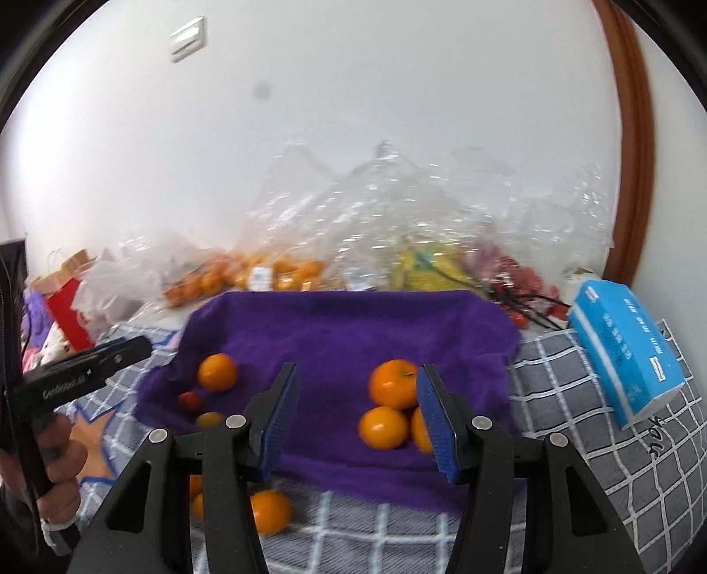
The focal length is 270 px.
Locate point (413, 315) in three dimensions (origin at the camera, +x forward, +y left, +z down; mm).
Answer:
(299, -61, 17)

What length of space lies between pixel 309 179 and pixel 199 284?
26.8 cm

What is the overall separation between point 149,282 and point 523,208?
58.8 centimetres

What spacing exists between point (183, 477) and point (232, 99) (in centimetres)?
50.5

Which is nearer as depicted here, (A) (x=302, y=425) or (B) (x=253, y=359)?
(A) (x=302, y=425)

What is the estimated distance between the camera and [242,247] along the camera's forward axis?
0.417 meters

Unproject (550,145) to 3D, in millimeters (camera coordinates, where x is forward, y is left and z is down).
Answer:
(300, -304, -246)

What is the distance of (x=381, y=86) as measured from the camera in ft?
0.999

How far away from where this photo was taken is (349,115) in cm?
33.7

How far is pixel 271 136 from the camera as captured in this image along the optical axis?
1.200 ft

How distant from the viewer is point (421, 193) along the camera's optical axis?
300mm

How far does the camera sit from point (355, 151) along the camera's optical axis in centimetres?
36.7

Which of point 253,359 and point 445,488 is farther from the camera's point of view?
point 253,359

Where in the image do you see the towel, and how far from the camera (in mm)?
(345, 327), 314 mm

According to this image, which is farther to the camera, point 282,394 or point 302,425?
point 302,425

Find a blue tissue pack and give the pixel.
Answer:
(628, 349)

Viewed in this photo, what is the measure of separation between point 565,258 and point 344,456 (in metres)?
0.403

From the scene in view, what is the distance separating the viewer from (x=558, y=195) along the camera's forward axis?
0.313 m

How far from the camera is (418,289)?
32.4cm
